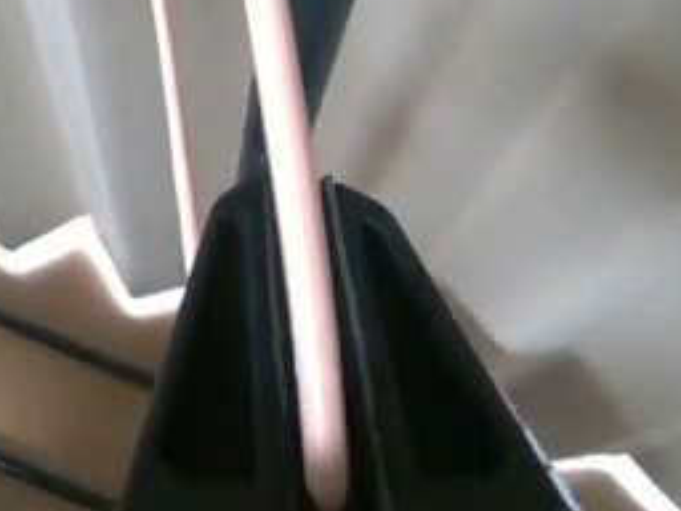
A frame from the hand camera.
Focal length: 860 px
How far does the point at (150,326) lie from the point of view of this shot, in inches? approx. 42.7 inches
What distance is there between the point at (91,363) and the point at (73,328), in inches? approx. 2.0 inches
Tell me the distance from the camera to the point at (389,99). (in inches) approx. 17.9 inches
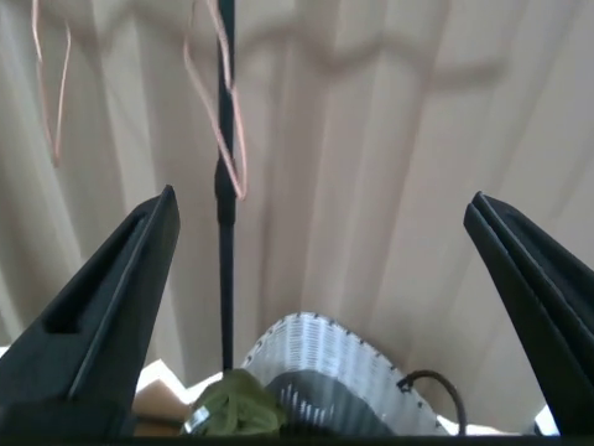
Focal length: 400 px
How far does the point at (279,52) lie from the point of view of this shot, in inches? approx. 21.0 inches
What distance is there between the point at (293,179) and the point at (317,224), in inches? approx. 4.1 inches
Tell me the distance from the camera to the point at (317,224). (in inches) approx. 28.5 inches
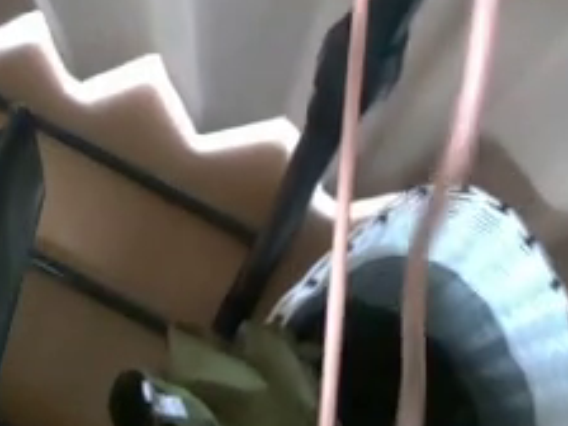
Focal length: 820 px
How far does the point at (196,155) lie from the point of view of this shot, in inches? approx. 43.8 inches
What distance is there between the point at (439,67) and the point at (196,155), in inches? approx. 22.1 inches
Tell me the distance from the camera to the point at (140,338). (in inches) approx. 41.6 inches
